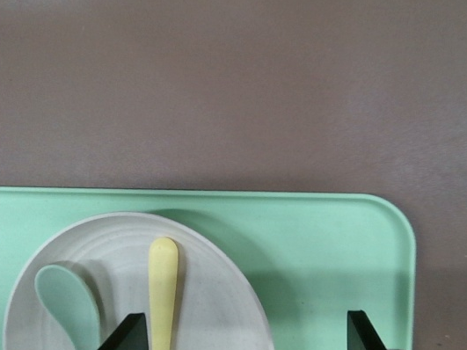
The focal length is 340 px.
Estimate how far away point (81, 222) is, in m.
0.232
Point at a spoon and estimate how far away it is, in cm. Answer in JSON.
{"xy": [70, 303], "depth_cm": 24.3}
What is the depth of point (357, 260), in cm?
22.8
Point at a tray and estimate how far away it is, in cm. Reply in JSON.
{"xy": [339, 264], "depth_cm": 23.0}
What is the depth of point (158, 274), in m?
0.235
